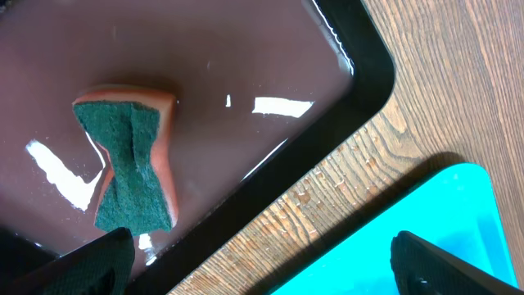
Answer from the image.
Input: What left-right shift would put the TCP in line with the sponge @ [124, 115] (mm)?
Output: 76 mm left
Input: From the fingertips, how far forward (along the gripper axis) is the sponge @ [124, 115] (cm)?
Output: roughly 7.0 cm
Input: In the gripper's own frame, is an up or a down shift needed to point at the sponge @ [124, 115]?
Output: up
